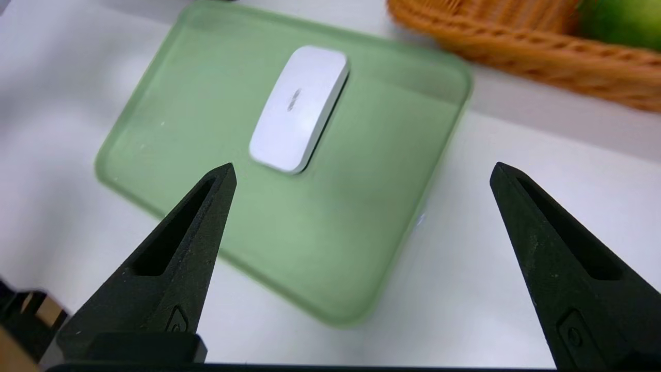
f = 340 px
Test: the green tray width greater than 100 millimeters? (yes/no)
Yes
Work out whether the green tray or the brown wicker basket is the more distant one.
green tray
